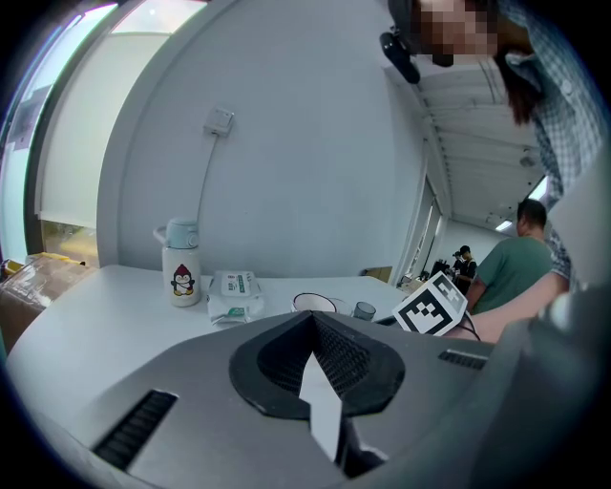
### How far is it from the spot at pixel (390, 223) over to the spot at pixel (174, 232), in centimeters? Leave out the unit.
136.8

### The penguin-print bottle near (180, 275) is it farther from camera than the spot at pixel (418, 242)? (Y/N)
N

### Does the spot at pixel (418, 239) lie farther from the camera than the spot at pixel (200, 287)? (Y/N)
Y

